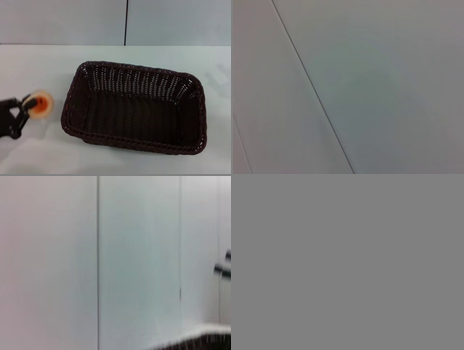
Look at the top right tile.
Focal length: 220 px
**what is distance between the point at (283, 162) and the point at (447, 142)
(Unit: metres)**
0.273 m

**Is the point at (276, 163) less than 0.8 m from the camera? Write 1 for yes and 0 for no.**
1

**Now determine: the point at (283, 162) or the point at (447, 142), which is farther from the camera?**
the point at (283, 162)

